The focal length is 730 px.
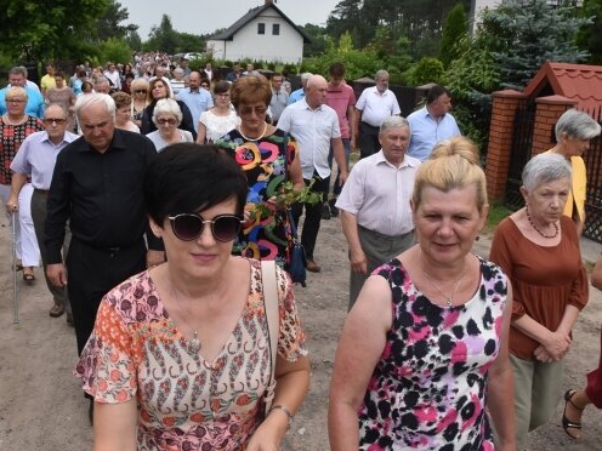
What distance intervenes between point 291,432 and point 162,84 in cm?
618

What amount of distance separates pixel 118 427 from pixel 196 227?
0.56 m

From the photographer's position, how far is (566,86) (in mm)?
10988

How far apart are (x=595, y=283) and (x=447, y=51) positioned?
67.0 feet

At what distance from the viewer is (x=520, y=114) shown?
11758 mm

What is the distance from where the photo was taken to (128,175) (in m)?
4.51

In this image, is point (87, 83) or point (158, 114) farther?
point (87, 83)

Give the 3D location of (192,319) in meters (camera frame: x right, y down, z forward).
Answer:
(-0.30, 0.26, 2.01)

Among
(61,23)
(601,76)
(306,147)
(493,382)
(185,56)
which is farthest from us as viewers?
(185,56)

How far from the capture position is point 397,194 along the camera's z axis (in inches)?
205

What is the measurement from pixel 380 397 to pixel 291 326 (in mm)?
465

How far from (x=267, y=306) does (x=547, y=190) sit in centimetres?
203

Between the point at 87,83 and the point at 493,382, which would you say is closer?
the point at 493,382

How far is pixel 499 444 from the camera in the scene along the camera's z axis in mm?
2752

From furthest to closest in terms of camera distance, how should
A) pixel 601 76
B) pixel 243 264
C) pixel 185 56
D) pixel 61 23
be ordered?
1. pixel 185 56
2. pixel 61 23
3. pixel 601 76
4. pixel 243 264

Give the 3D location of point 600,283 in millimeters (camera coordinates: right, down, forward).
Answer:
(1701, 329, 4285)

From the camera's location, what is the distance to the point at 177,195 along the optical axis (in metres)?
1.95

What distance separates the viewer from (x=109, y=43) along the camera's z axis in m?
55.5

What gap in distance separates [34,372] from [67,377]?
0.99ft

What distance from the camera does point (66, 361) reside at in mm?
5859

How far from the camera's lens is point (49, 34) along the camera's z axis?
31.6m

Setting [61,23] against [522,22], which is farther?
[61,23]

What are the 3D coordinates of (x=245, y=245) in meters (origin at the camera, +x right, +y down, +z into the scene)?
(-0.39, 0.14, 5.09)
